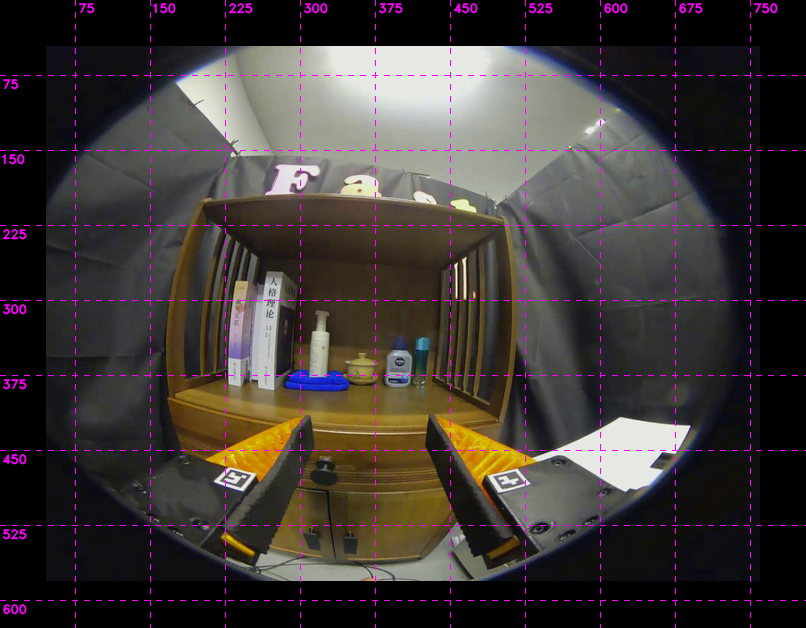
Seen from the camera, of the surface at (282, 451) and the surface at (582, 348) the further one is the surface at (582, 348).
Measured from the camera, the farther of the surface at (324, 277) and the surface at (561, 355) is the surface at (561, 355).
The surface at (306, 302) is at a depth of 551 millimeters.
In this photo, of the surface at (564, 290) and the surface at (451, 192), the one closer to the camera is the surface at (564, 290).
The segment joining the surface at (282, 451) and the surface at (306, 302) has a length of 505 millimeters.
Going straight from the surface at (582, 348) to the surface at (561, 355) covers 99 millimeters.
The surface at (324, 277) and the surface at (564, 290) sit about 948 millimeters from each other.
